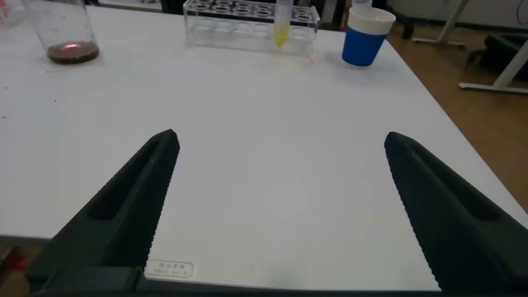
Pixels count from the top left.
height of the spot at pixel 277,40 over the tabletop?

26 mm

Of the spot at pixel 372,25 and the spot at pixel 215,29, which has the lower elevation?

the spot at pixel 215,29

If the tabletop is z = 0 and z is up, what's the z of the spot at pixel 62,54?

19 mm

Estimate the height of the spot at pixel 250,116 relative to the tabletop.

0 mm

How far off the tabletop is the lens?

218 mm

